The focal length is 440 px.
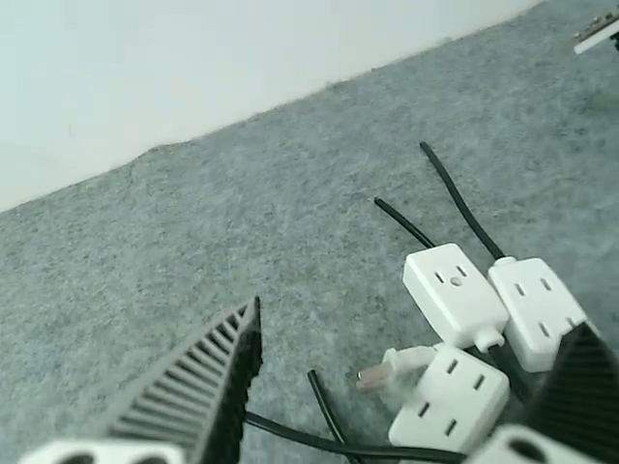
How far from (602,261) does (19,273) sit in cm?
40.5

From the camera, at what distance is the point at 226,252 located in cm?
29.6

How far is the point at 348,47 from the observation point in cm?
41.7

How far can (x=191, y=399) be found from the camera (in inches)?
3.32

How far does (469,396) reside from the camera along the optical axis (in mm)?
172

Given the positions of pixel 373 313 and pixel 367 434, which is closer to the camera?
pixel 367 434

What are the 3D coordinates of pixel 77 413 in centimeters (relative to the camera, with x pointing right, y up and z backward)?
(-12.7, -10.0, -24.2)

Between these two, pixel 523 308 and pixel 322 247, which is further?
pixel 322 247

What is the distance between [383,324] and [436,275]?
3.9 cm

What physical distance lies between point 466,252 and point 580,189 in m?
0.074

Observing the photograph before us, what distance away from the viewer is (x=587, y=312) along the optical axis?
198 millimetres

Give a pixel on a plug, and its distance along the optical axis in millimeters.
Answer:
(386,369), 188 millimeters

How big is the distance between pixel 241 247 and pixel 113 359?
0.102 meters

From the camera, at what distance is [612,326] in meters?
0.191

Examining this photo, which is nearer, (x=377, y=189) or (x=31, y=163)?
(x=377, y=189)

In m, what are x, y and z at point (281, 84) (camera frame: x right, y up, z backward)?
(-0.024, 0.144, -0.424)

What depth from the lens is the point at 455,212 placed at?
26.6 centimetres

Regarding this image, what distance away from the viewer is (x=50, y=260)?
1.171ft
